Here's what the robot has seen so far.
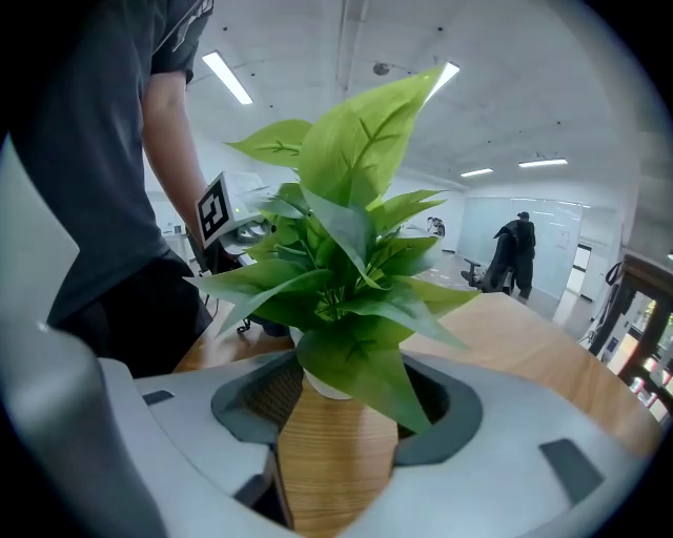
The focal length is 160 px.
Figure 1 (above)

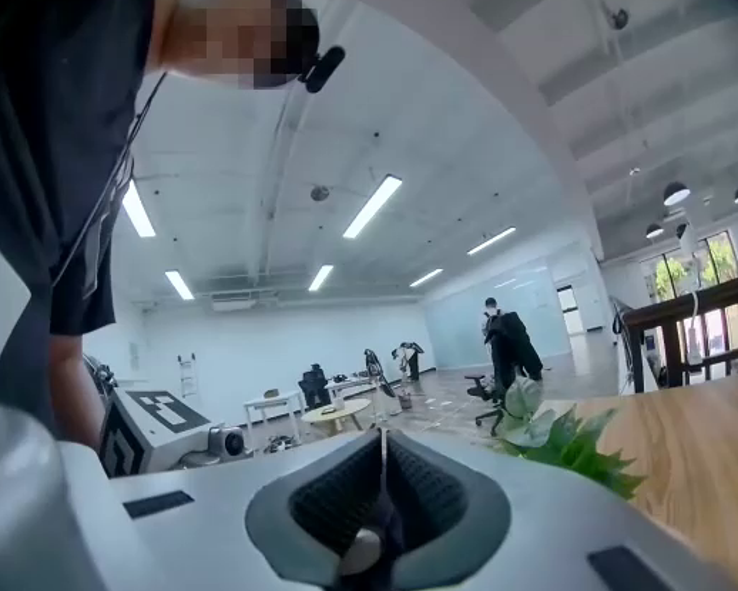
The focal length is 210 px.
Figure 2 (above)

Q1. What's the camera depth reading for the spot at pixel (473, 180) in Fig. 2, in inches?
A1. 133.3 in.

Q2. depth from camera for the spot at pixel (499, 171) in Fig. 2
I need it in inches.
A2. 124.9 in.

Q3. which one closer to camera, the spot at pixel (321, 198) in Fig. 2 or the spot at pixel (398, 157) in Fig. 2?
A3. The spot at pixel (321, 198) in Fig. 2.

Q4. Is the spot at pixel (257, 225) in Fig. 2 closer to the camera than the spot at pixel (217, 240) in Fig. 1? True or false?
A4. False.

